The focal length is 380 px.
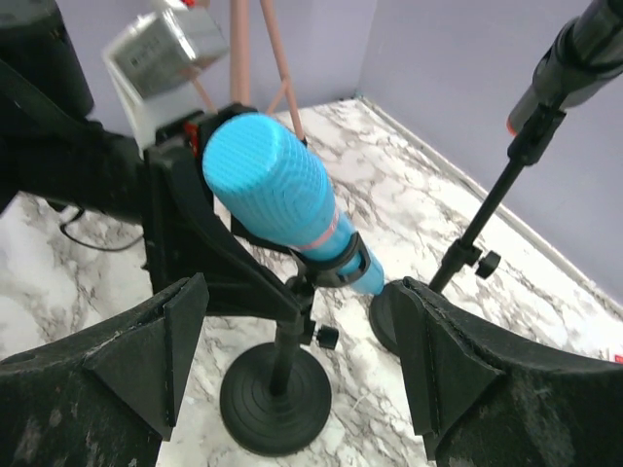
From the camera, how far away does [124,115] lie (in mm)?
645

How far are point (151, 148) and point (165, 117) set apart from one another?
23 mm

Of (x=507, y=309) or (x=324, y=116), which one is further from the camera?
(x=324, y=116)

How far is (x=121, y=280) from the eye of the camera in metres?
0.453

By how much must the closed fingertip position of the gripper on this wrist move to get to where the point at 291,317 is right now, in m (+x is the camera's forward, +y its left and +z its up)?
(0.086, 0.008, -0.031)

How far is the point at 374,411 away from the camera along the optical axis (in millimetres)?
395

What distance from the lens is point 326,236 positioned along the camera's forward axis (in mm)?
186

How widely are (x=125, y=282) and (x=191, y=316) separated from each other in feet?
1.202

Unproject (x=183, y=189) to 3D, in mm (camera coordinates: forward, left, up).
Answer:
(187, 64, 23)

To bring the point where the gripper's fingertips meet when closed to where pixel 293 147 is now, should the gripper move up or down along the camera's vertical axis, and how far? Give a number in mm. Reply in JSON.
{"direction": "up", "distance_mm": 53}

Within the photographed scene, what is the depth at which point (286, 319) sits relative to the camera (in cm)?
23.7

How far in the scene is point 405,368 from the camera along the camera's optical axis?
12.7 centimetres

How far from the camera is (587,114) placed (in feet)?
1.721

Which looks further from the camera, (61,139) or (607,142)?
(607,142)

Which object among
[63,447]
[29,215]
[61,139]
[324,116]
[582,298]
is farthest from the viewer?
[324,116]

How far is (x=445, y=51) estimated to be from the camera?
685mm

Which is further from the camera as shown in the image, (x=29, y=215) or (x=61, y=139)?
(x=29, y=215)

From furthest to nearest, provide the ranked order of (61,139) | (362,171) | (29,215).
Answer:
(362,171) → (29,215) → (61,139)

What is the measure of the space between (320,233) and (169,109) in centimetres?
10.6

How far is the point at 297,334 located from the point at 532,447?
22.3 centimetres

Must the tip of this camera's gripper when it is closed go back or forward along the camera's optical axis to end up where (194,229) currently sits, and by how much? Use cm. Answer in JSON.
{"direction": "forward", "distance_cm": 4.7}

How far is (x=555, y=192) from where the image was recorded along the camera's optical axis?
1.958ft

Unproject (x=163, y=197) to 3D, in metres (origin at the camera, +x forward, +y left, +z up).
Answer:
(0.189, 0.075, 0.019)

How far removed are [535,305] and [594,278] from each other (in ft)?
0.464

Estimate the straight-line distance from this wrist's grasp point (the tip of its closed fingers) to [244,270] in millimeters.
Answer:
76

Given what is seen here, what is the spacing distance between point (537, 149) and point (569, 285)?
15.22 inches

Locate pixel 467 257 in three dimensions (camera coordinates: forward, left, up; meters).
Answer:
(0.366, -0.148, -0.020)
